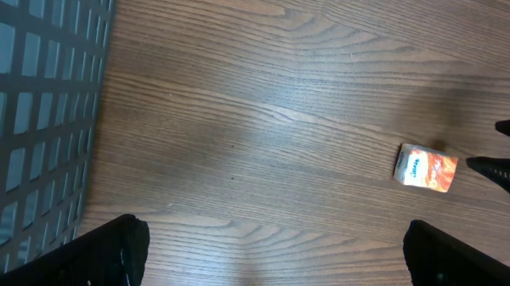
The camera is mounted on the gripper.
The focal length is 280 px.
[request] Please estimate the fingertips' distance from the small orange packet at (426, 166). In cm, please. Round it. Spell it out.
[reply] thirty-four centimetres
